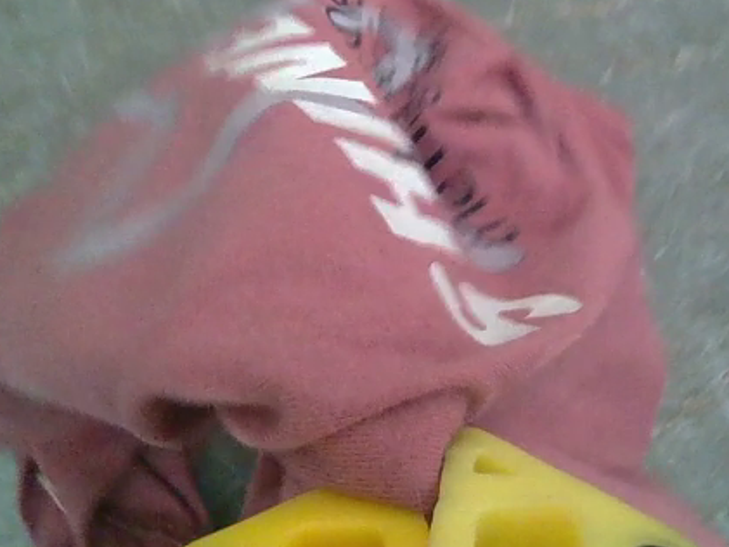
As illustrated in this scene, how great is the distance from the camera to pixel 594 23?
32.6cm

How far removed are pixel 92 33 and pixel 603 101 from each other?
224 millimetres

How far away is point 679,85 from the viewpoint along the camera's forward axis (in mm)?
325

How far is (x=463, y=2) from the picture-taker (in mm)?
312

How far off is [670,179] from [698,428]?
0.113 metres

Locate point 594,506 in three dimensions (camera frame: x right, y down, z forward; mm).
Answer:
(24, 24, 70)

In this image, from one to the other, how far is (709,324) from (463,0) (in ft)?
0.609

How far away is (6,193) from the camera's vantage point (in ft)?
0.799

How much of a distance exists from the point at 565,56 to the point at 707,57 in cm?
8.6

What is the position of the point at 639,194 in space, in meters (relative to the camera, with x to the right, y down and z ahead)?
(0.126, -0.036, 0.300)

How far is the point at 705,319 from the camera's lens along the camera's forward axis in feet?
0.943

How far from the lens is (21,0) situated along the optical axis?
266 millimetres

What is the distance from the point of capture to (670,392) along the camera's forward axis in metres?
0.273

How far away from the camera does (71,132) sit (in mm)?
255

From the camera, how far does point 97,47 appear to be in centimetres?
26.7

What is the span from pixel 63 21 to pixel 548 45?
0.692ft

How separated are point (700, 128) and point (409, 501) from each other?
0.306 m

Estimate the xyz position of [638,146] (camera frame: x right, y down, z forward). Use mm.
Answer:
(129, -60, 308)
